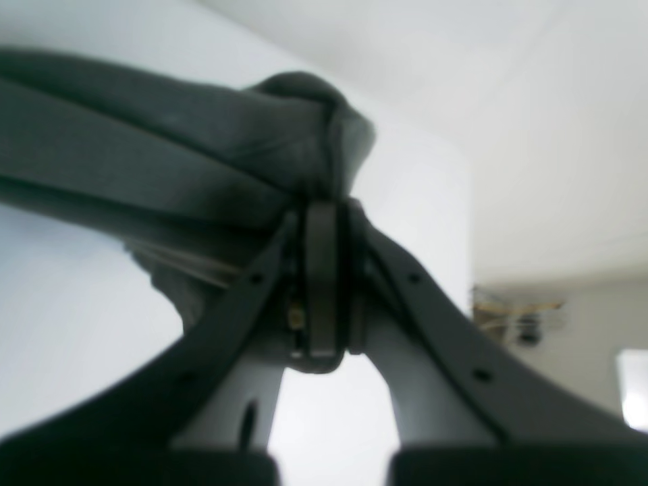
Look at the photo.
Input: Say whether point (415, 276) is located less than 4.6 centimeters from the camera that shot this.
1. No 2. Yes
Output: 1
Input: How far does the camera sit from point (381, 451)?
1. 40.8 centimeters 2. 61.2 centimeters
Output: 1
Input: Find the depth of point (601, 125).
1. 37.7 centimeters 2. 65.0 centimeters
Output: 2
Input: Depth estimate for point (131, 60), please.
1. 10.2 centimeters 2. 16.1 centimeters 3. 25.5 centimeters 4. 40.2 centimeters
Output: 4
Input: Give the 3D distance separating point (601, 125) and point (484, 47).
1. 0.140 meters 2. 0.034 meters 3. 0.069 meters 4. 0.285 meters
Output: 4
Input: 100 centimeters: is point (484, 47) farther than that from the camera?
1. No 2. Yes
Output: 1
